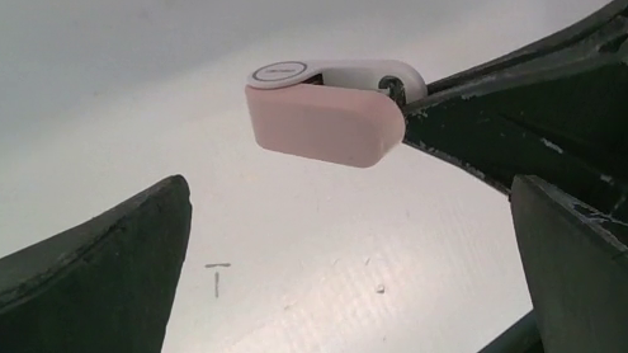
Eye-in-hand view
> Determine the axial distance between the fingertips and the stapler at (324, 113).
38 mm.
